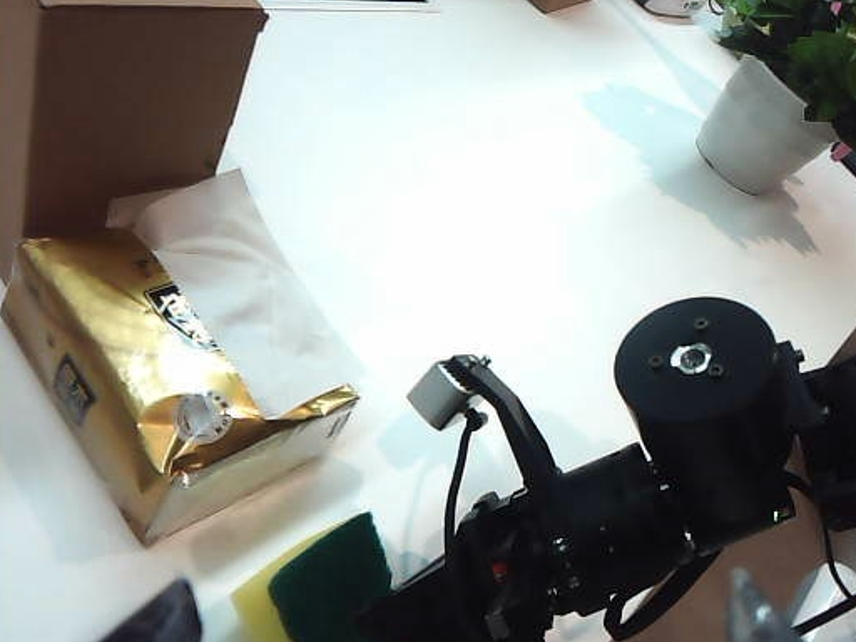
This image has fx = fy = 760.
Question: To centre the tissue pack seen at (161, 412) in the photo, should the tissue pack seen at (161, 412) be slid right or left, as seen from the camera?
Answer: right

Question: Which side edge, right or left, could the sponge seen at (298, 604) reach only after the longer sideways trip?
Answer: right

